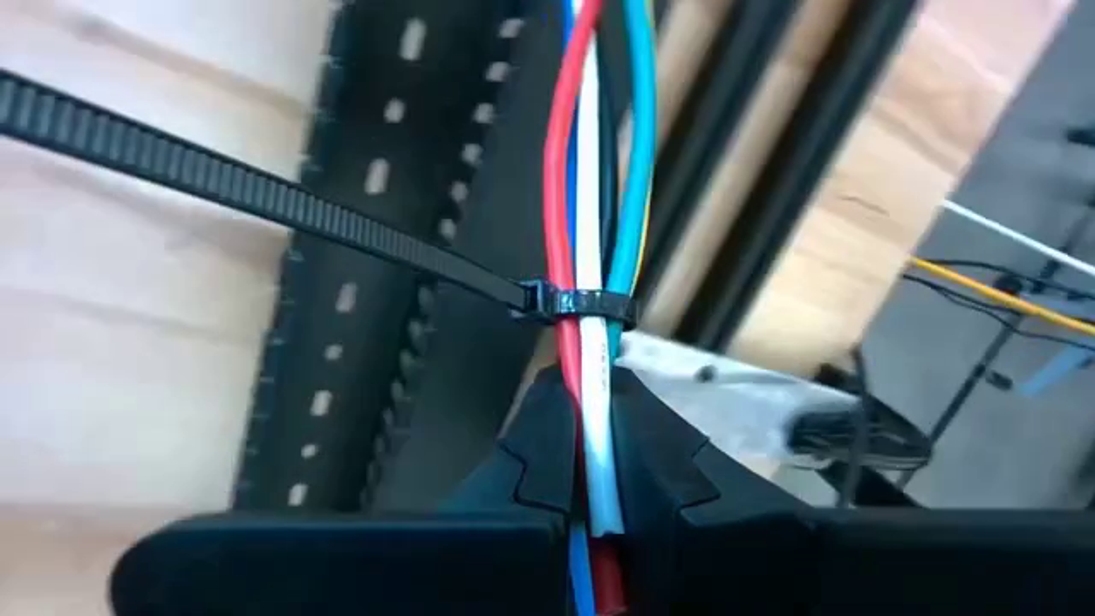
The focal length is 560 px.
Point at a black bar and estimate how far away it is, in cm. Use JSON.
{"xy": [868, 33], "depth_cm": 22.2}
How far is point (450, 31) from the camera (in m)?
0.181
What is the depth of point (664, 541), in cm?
6.1
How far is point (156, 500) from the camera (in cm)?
22.8
